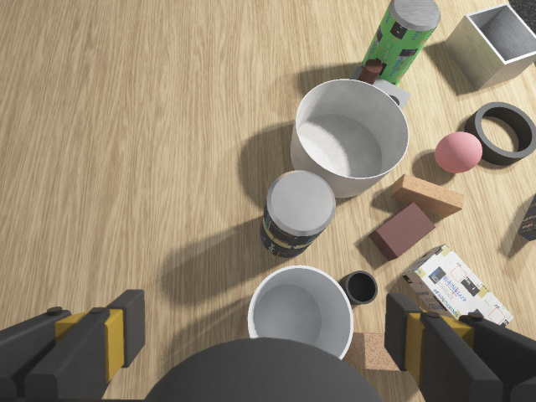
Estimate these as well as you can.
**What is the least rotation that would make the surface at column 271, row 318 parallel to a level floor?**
0°

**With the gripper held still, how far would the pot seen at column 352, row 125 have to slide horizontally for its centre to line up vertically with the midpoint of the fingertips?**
25 centimeters

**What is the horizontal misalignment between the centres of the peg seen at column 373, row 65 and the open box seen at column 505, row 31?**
23 centimeters

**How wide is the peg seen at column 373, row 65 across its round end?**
2 centimeters

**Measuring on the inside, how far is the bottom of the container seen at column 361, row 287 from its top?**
3 centimeters

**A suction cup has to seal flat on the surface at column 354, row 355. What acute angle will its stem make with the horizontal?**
0°

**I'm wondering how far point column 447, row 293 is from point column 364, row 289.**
9 centimeters

